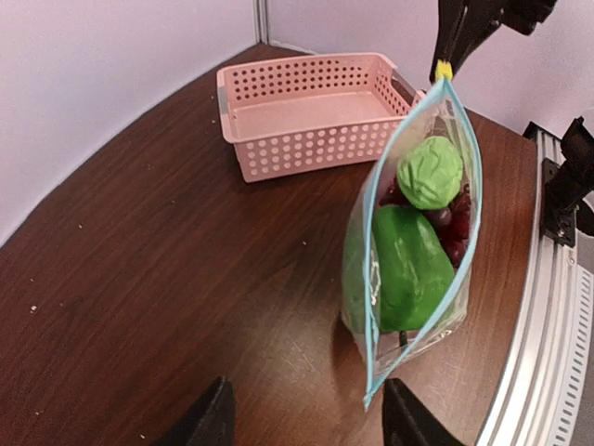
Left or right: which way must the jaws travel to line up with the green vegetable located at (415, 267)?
Right.
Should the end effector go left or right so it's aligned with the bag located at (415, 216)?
Right.
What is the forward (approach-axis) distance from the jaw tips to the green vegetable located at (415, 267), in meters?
0.088 m.
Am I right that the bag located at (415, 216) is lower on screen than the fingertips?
No.
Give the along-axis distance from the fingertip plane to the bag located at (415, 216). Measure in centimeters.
11.0 cm.
